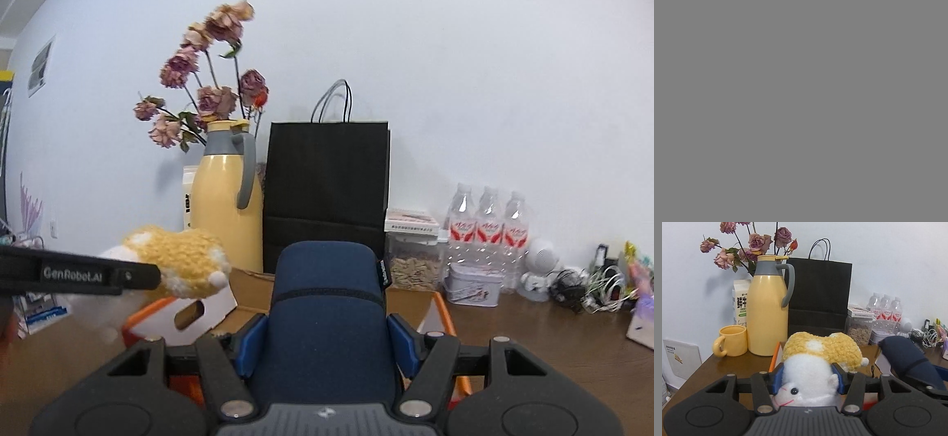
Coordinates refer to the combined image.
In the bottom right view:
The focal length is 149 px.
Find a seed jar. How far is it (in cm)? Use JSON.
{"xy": [859, 329], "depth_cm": 57.5}
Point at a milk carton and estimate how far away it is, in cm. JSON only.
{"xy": [740, 303], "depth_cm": 48.5}
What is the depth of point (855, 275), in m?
0.63
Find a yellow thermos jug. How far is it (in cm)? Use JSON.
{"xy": [767, 316], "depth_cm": 42.0}
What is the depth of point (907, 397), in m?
0.06
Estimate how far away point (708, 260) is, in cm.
58.4
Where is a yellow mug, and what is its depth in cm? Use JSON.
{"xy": [732, 343], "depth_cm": 41.4}
